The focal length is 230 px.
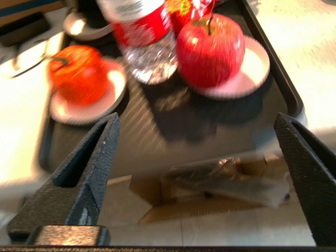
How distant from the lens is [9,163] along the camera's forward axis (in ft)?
0.999

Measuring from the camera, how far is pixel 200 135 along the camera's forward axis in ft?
0.828

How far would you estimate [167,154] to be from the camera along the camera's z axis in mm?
250

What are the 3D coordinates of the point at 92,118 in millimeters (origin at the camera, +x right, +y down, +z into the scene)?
(-95, -11, 289)

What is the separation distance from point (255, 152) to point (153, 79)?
0.157 meters

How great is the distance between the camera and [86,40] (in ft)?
1.299

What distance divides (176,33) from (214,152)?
0.596 ft

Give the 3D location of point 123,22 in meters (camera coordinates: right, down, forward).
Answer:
(-0.045, -0.105, 0.228)

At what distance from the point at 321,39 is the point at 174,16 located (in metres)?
0.201

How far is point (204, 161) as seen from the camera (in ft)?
0.777

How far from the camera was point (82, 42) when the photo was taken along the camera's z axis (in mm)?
400

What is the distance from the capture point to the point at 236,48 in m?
0.230

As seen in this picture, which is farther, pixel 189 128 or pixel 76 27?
pixel 76 27

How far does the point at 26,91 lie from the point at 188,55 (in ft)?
0.929

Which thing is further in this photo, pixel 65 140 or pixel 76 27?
pixel 76 27

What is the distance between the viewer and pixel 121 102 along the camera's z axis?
0.297 metres

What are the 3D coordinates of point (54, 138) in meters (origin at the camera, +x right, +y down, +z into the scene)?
(-0.147, 0.016, 0.297)

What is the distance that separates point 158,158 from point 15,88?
11.42 inches

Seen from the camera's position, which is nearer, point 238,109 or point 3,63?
point 238,109

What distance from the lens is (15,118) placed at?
0.346 m

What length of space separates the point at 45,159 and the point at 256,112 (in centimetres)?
25.7
